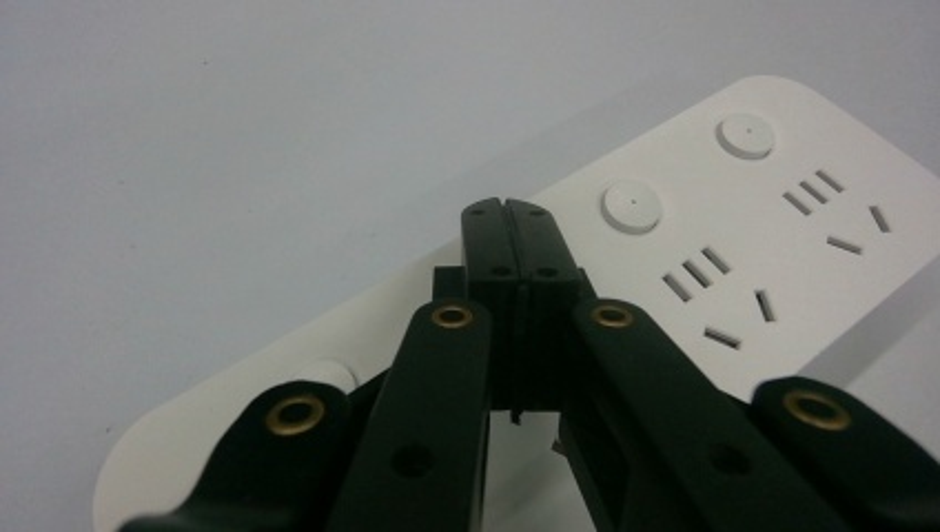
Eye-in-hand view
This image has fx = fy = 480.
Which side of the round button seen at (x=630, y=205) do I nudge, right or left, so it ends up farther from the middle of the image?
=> Left.
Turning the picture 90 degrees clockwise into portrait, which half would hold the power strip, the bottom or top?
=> Bottom.
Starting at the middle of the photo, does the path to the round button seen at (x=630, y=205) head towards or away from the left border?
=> Away from.
